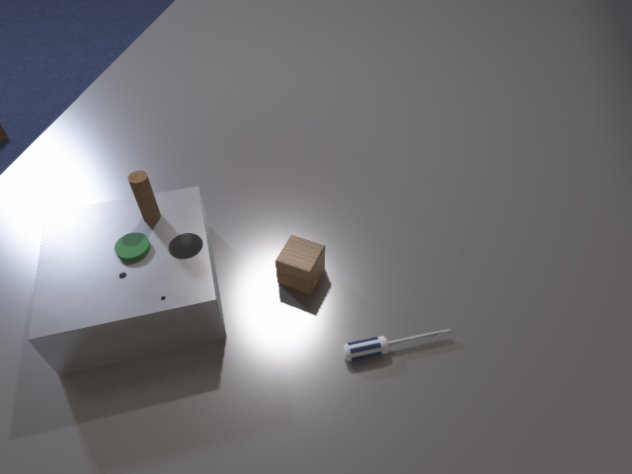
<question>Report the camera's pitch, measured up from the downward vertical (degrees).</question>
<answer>41</answer>
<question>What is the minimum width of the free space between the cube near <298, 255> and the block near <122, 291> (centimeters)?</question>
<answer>7</answer>
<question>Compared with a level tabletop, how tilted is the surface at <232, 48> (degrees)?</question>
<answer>0</answer>
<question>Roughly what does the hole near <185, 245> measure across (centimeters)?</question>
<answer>4</answer>
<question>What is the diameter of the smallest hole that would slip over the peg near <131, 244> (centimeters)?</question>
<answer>4</answer>
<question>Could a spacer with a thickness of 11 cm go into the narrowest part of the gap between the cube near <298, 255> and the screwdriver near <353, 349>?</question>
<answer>no</answer>
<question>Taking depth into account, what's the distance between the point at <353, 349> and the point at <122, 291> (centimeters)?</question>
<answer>24</answer>
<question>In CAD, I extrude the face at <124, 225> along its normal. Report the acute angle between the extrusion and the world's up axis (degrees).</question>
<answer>0</answer>
